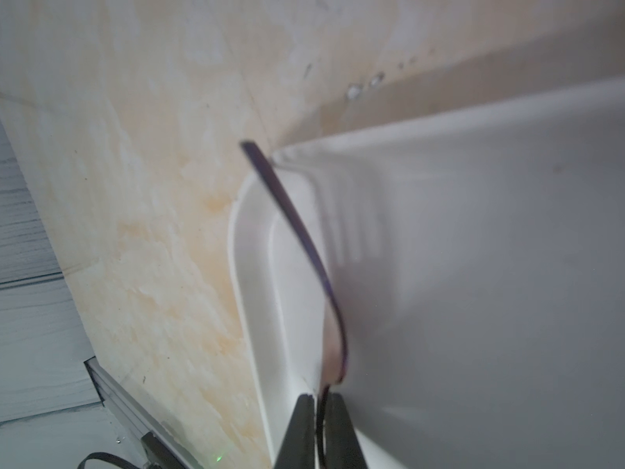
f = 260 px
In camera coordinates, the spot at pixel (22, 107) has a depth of 9 in.
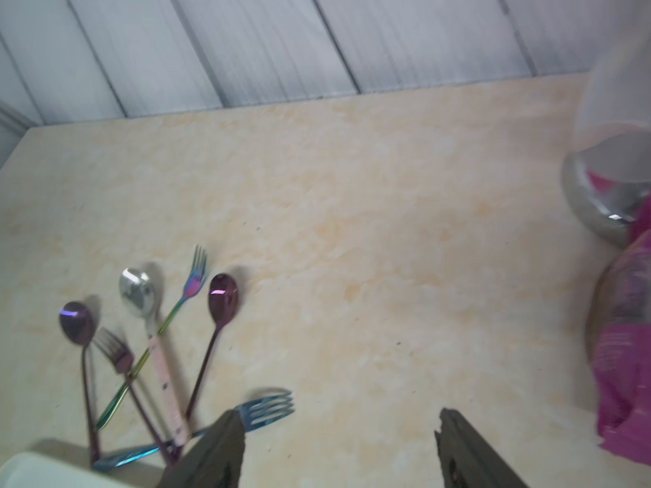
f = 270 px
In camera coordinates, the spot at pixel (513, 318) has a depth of 9 in.
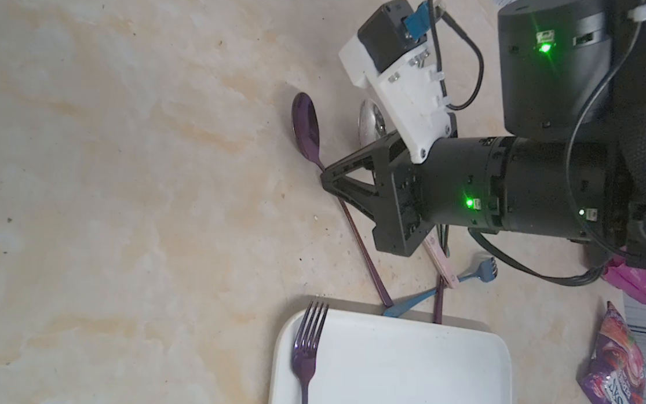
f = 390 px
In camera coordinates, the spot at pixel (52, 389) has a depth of 8 in.
